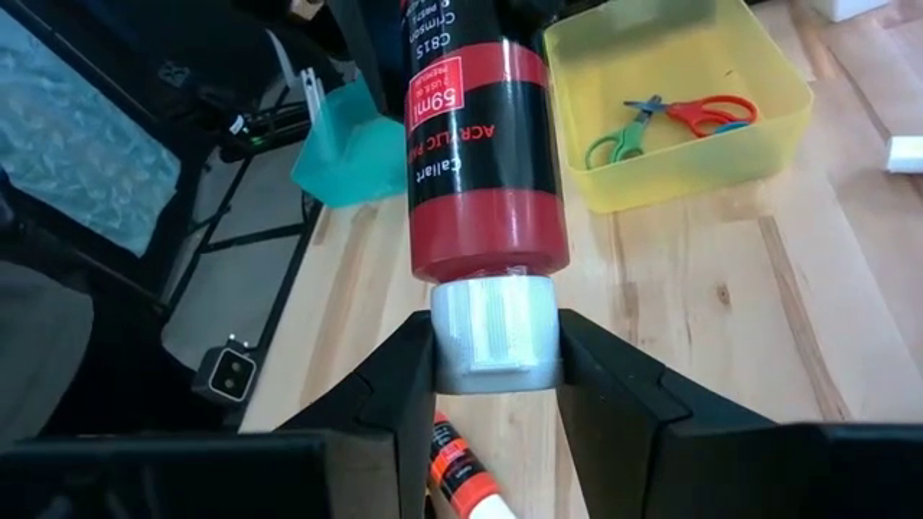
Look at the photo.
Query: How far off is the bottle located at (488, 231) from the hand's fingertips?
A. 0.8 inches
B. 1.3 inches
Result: B.
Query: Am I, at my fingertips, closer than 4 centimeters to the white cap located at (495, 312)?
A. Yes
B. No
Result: A.
